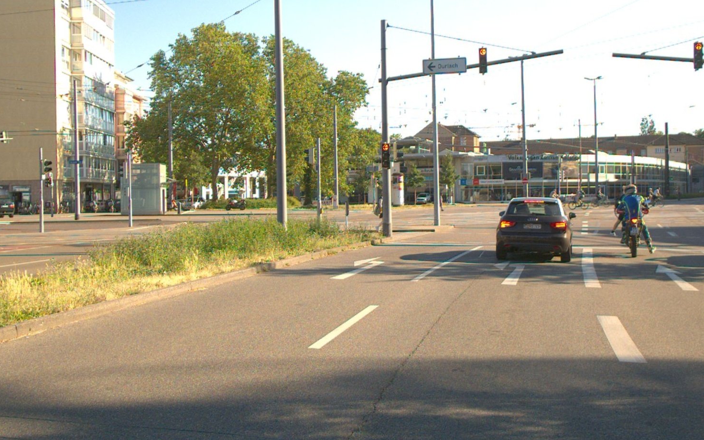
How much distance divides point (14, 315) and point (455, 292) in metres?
6.41

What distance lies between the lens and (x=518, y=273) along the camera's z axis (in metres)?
14.9

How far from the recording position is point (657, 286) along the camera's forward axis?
12.9m

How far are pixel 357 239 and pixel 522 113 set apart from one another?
2152 inches

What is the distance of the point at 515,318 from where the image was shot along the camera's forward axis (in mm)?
9486

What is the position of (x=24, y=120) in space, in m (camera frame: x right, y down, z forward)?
(-32.94, -9.48, 76.44)

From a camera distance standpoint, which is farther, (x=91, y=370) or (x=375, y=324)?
(x=375, y=324)

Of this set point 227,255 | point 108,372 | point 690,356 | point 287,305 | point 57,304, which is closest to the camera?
point 108,372

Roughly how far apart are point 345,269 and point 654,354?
8.26 m

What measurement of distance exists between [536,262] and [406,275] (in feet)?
14.1

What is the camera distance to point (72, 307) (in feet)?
30.1

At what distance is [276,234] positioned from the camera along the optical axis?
62.5ft

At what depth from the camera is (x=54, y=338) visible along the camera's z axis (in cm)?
796

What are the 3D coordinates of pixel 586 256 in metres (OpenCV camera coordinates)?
(5.67, 0.84, 18.82)

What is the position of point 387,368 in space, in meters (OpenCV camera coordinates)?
(0.31, 1.24, 6.85)

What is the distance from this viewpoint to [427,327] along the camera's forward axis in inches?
349

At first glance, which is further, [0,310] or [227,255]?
[227,255]

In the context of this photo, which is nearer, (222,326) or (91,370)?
(91,370)

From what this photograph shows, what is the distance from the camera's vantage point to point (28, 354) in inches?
285

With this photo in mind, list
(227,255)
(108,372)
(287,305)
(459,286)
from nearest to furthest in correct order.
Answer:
(108,372), (287,305), (459,286), (227,255)

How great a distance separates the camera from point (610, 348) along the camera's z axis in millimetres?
7773

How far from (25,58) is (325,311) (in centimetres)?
7568

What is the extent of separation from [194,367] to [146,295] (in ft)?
12.1
